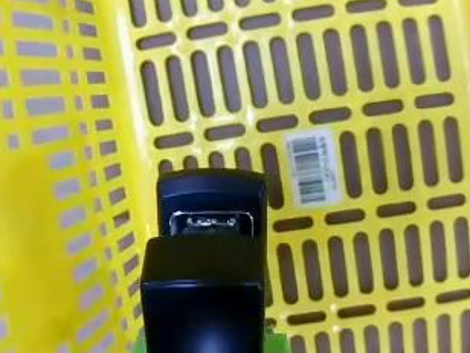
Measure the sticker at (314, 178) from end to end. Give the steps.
True size ~ 3.5 cm
Edges: (308, 132), (319, 206)
Apparent size = sqrt((319 - 308)**2 + (206 - 132)**2) = 75 px
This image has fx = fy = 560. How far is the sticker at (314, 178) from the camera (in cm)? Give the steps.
Depth = focal length * true size / apparent size = 560 * 3.5 / 75 = 26.1 cm
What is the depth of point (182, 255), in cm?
12.1
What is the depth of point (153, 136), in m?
0.26
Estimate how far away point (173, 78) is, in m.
0.26
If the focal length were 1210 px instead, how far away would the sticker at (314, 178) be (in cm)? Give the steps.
Depth = focal length * true size / apparent size = 1210 * 3.5 / 75 = 56.5 cm
